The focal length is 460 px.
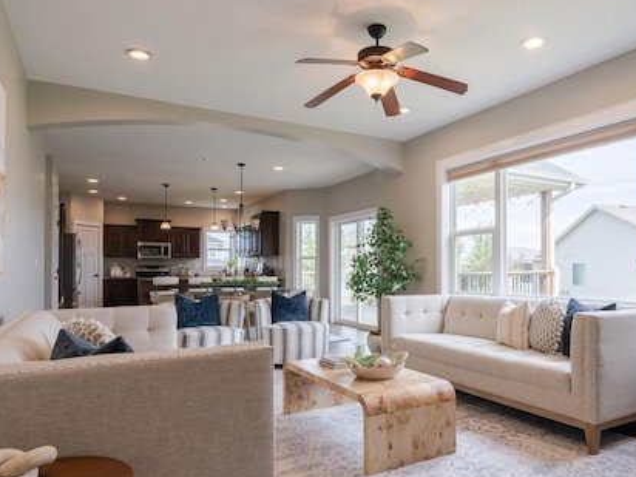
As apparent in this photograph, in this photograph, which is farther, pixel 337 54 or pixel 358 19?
pixel 337 54

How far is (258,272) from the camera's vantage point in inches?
422

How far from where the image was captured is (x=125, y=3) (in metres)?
2.95

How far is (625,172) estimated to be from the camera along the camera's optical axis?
3.55 meters

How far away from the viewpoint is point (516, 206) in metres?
4.60

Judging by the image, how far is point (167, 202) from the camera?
37.8ft

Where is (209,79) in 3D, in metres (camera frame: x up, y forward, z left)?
(1.34, 4.08, 0.90)

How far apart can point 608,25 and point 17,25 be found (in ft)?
12.7

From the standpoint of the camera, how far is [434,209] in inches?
212

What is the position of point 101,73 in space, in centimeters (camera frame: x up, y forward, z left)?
(135, 403, 176)

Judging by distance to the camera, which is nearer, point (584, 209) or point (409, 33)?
point (409, 33)

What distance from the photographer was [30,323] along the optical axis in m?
2.43

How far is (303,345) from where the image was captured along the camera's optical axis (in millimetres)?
5034

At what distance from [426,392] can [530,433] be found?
3.05 ft

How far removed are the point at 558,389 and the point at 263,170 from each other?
5.92m

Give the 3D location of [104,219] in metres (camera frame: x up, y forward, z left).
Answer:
(0.41, 11.26, 4.90)

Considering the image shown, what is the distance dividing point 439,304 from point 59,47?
3.86 metres

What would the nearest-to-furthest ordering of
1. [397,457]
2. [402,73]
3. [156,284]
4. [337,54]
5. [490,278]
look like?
[397,457] → [402,73] → [337,54] → [490,278] → [156,284]

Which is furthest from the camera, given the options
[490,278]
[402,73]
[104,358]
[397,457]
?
[490,278]

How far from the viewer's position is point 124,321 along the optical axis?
11.1 ft

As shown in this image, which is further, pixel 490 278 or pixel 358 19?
pixel 490 278

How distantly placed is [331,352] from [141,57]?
3.69m

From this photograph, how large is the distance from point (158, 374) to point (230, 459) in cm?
39
